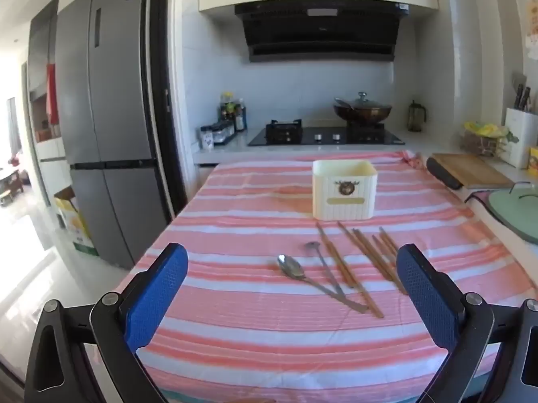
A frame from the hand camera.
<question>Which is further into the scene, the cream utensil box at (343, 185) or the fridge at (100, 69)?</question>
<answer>the fridge</answer>
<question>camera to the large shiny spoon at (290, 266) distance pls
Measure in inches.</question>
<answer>18.3 inches</answer>
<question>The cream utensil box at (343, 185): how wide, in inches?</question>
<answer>6.2 inches</answer>
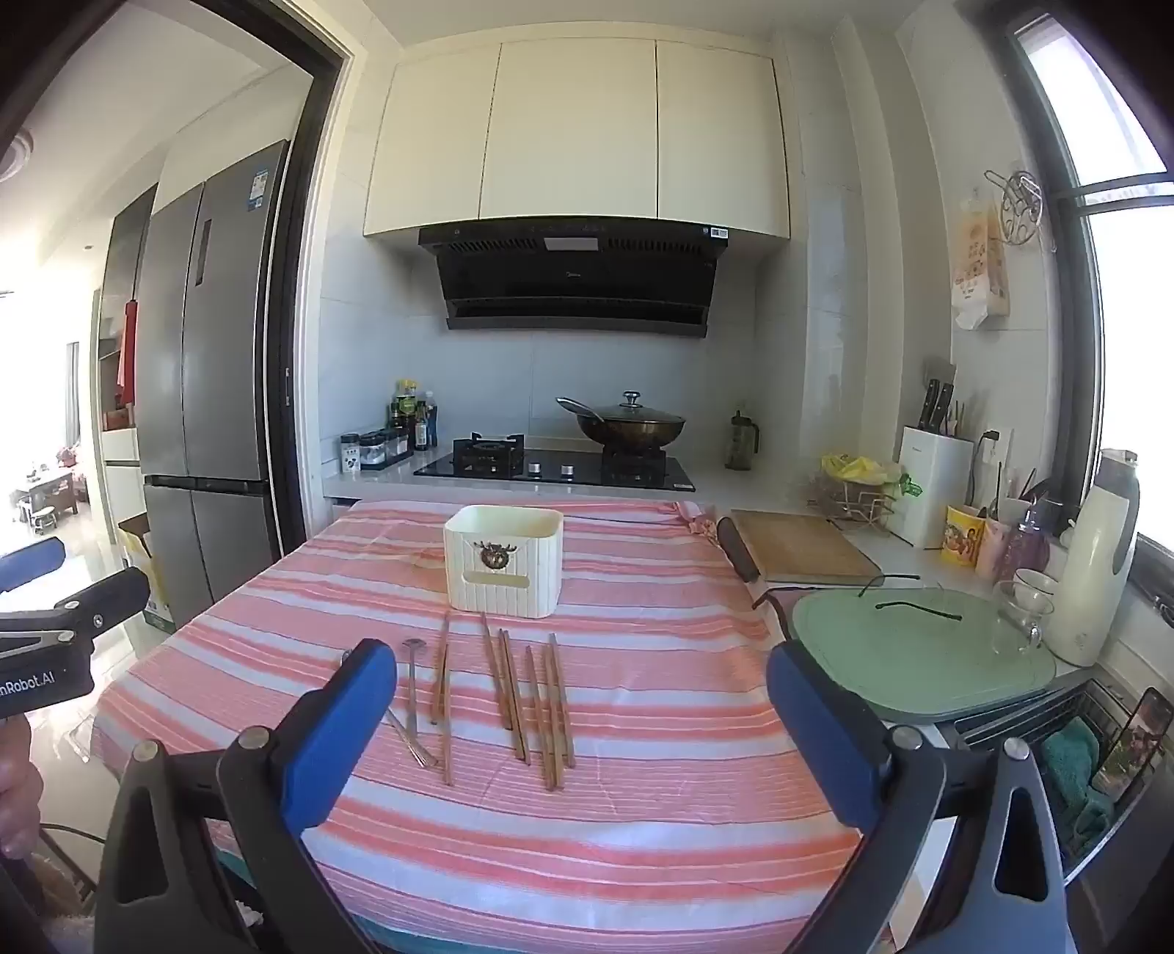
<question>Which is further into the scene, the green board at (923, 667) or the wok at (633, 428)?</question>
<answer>the wok</answer>
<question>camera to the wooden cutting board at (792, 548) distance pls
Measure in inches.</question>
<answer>27.7 inches</answer>
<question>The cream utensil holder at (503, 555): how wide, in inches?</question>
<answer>6.5 inches</answer>
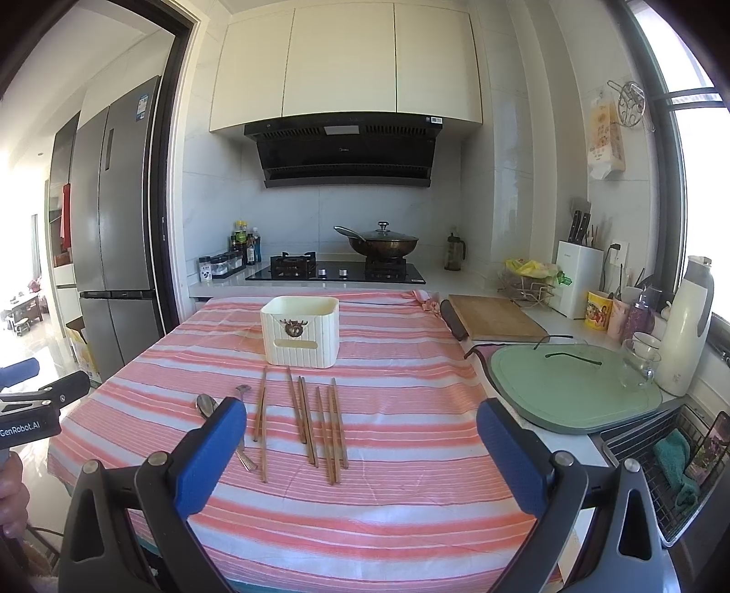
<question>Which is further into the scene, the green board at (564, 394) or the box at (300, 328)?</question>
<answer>the box</answer>
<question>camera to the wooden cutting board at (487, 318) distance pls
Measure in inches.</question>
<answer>26.9 inches</answer>
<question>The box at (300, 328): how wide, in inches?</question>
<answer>6.5 inches</answer>
